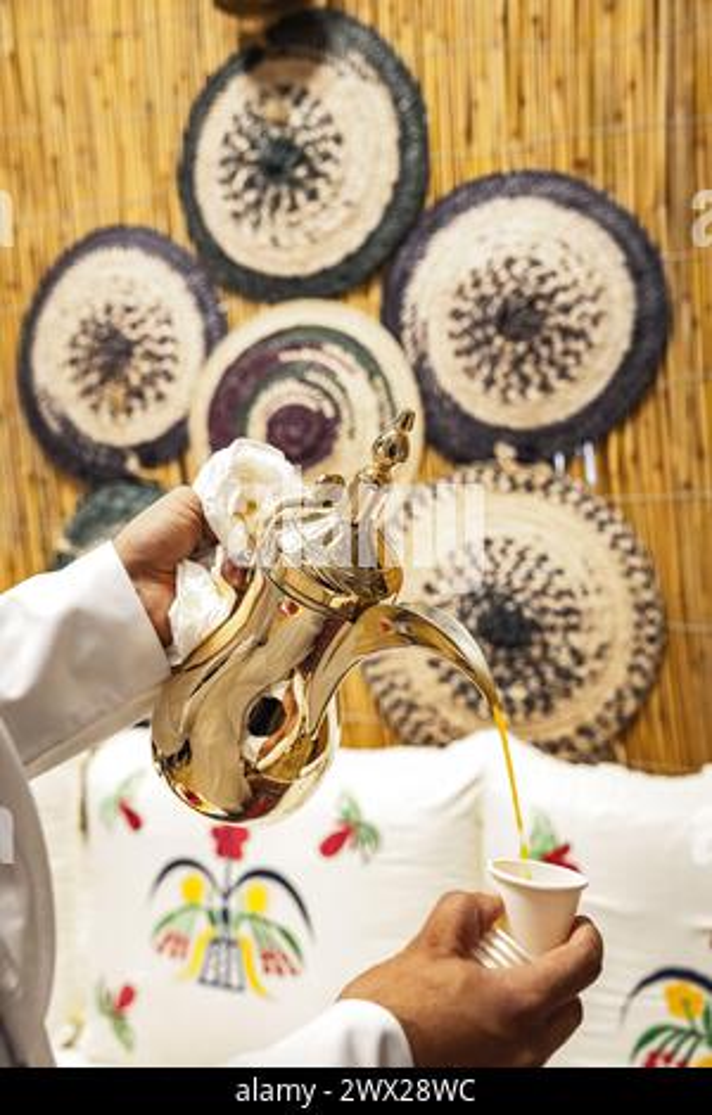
Between the coffee pot lid at (340, 532) and the disposable paper cup at (537, 900), the distance is 0.26 m.
From the white pillow at (278, 878) to the gold coffee pot at (295, 648) it is 0.65 m.
Comparing the gold coffee pot at (295, 648) and the black and white woven plate at (528, 613), the more distant object is the black and white woven plate.
Relative to the camera, the disposable paper cup at (537, 900) sits at a depth of 0.97 m.
Of the pair the coffee pot lid at (340, 532) and the white pillow at (278, 878), the one farther out is the white pillow.
